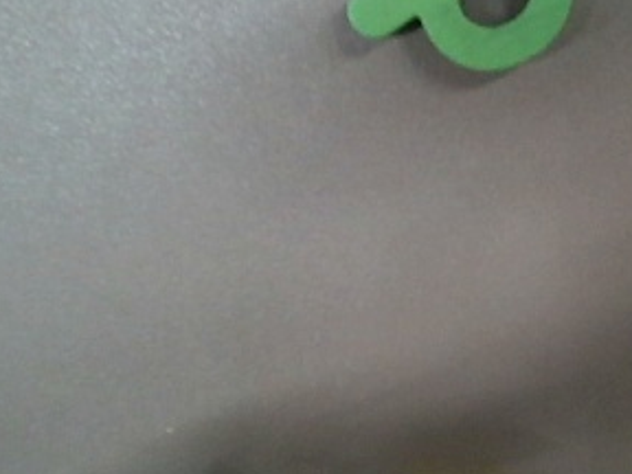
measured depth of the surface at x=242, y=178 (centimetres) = 15.3
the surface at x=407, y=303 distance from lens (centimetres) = 15.3
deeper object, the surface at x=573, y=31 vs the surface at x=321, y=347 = surface at x=321, y=347
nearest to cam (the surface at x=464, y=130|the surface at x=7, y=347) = surface at x=464, y=130
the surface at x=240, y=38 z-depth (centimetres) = 14.6
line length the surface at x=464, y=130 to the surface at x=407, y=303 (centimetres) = 3.3
